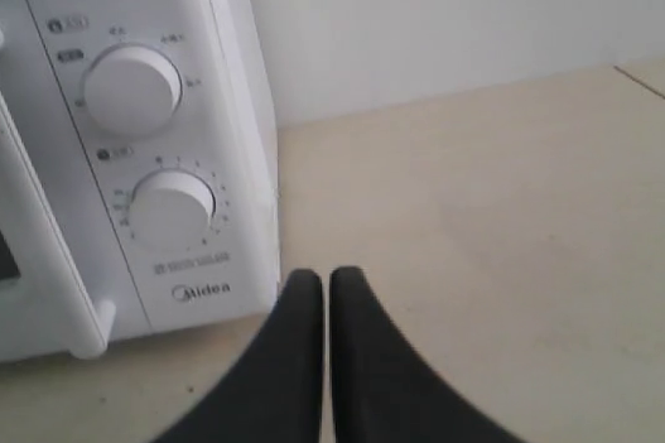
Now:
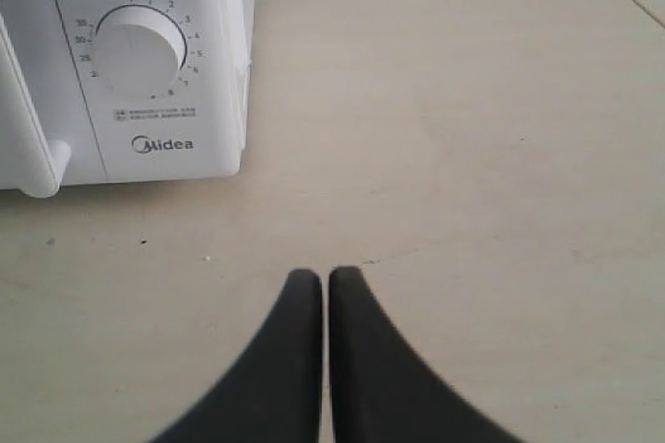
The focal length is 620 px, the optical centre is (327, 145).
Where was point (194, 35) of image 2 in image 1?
[221, 188]
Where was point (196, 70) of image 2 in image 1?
[225, 218]
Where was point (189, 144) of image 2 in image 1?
[226, 286]
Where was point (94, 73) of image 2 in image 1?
[132, 235]
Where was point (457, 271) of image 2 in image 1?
[502, 389]
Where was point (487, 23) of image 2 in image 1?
[500, 124]
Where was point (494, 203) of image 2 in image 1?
[530, 311]
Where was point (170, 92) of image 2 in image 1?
[204, 242]
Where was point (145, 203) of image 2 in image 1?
[189, 350]
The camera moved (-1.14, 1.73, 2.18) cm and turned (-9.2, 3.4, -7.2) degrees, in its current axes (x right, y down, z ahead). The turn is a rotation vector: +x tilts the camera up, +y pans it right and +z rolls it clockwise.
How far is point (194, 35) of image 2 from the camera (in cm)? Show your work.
In image 1: (221, 188)
Lens distortion: small
Without the rotation = (221, 188) rotated by (9.2, -3.4, 7.2) degrees = (184, 72)
Shift in y = 72 - 35 = 37 px
Pixels from centre = 72 - 145 = -73 px
Depth = (focal length × move down - pixels from centre × move ahead) / shift = (620 × 1.73 - (-73) × 2.18) / 37 = (1072.6 - (-159.14)) / 37 = 1231.74 / 37 = 33.3 cm
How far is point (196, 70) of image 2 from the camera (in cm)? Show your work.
In image 1: (225, 218)
Lens distortion: small
Without the rotation = (225, 218) rotated by (9.2, -3.4, 7.2) degrees = (185, 103)
Shift in y = 103 - 70 = 33 px
Pixels from centre = 103 - 145 = -42 px
Depth = (focal length × move down - pixels from centre × move ahead) / shift = (620 × 1.73 - (-42) × 2.18) / 33 = (1072.6 - (-91.56)) / 33 = 1164.16 / 33 = 35.3 cm
